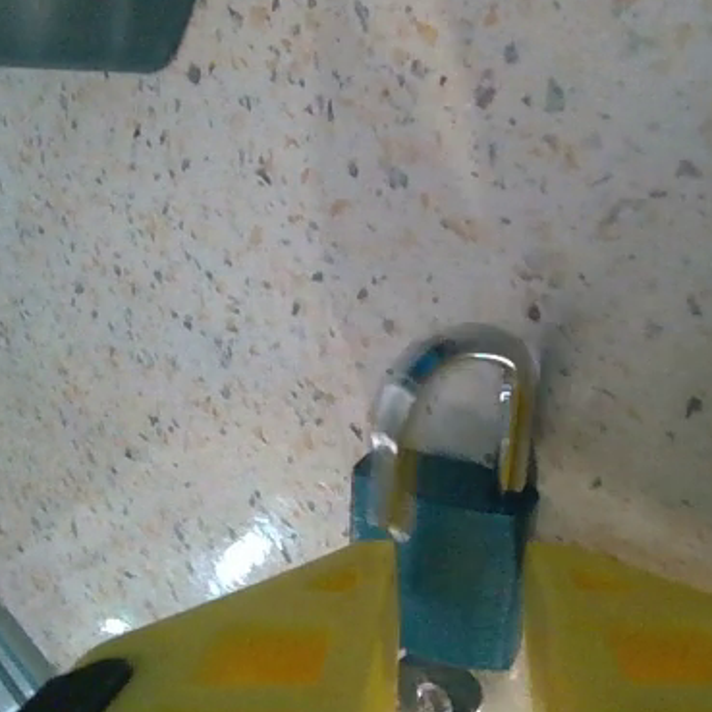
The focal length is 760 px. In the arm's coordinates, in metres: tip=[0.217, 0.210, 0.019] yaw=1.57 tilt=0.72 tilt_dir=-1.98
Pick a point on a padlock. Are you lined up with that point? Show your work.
Padlock: at (448, 552)
Going straight down, the gripper lands at: (479, 567)
Gap right in the picture ≈ -0.004 m
Gap up in the picture ≈ 0.001 m
Picture right, in the arm's axes = (cos(yaw), sin(yaw)) = (cos(1.57), sin(1.57)) = (0.001, 1.000)
Picture up, in the arm's axes = (-sin(yaw), cos(yaw)) = (-1.000, 0.001)
Move = gap right × picture right + gap up × picture up = -0.004 × (0.001, 1.000) + 0.001 × (-1.000, 0.001) = (-0.001, -0.004) m
Target = tip + move = (0.217, 0.210) + (-0.001, -0.004) = (0.216, 0.206) m
Length of the move = √((-0.001)² + (-0.004)²) = 0.004 m
Lined up (within 0.02 m)? 0.004 < 0.02, so yes
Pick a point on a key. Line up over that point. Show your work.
Key: at (448, 699)
Going straight down, the gripper lands at: (479, 567)
Gap right in the picture ≈ -0.007 m
Gap up in the picture ≈ -0.024 m
Picture right, in the arm's axes = (cos(yaw), sin(yaw)) = (cos(1.57), sin(1.57)) = (0.001, 1.000)
Picture up, in the arm's axes = (-sin(yaw), cos(yaw)) = (-1.000, 0.001)
Move = gap right × picture right + gap up × picture up = -0.007 × (0.001, 1.000) + (-0.024) × (-1.000, 0.001) = (0.024, -0.007) m
Target = tip + move = (0.217, 0.210) + (0.024, -0.007) = (0.241, 0.203) m
Length of the move = √(0.024² + (-0.007)²) = 0.025 m
Already lined up (within 0.02 m)? 0.025 ≥ 0.02, so no
